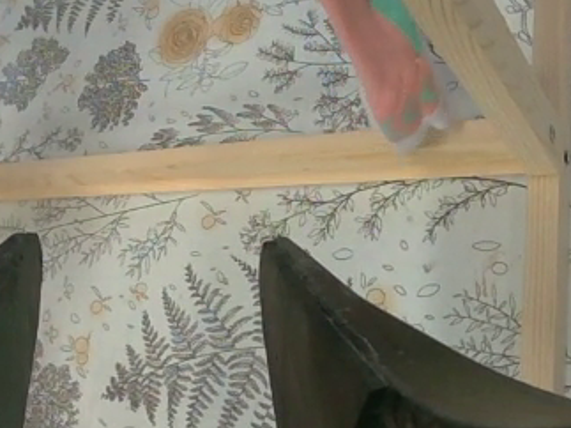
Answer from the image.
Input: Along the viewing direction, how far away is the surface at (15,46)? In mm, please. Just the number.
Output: 555
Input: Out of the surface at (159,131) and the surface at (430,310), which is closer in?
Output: surface at (430,310)
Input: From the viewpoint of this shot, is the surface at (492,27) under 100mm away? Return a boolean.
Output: false
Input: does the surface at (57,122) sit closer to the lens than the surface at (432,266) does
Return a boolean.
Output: false
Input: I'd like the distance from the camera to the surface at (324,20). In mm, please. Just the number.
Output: 425
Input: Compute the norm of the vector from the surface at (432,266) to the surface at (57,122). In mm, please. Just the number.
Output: 278
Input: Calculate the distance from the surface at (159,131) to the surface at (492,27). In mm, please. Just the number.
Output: 263
